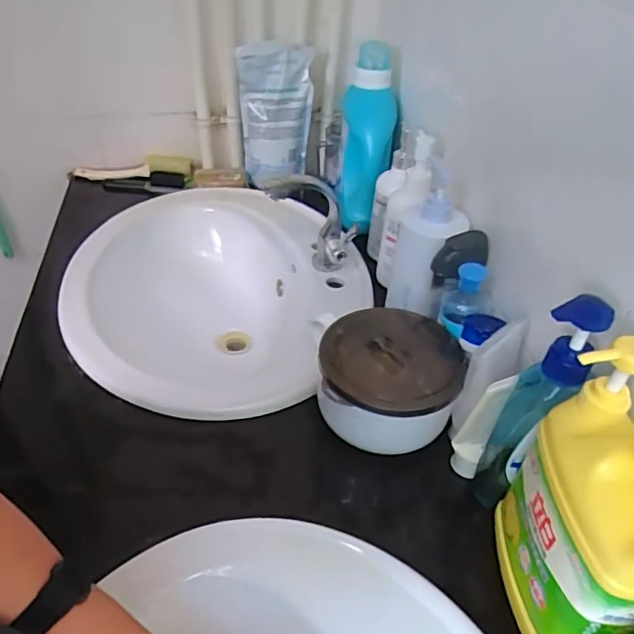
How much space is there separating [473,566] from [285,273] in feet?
1.700

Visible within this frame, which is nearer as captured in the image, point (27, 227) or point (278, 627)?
point (278, 627)

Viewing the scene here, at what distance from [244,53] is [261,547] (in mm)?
801

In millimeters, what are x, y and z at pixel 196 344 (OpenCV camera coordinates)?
(-211, 49, 956)

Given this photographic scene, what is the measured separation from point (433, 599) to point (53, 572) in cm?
32.1

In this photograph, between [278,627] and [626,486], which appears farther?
[278,627]

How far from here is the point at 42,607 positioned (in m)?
0.311

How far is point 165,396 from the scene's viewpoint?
2.149 ft

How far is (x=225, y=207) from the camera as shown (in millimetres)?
1011

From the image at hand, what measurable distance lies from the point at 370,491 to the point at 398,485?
0.031m

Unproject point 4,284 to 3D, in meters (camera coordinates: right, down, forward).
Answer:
(-0.796, -0.082, 1.376)

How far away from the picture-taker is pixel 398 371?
58.4cm

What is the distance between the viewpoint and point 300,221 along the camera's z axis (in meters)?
0.975

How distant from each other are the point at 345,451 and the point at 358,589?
6.35 inches

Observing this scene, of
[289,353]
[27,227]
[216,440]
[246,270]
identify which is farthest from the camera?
[27,227]

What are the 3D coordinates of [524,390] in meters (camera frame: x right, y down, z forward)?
(0.189, 0.068, 0.516)

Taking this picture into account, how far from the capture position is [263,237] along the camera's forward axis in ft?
3.111

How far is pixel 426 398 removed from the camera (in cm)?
55.1

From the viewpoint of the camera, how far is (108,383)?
26.60 inches

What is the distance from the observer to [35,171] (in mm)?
1138

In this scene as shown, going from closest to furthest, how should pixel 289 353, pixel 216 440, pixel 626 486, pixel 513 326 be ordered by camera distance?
pixel 626 486 → pixel 513 326 → pixel 216 440 → pixel 289 353

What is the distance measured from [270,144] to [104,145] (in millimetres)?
370

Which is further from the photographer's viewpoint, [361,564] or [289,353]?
[289,353]
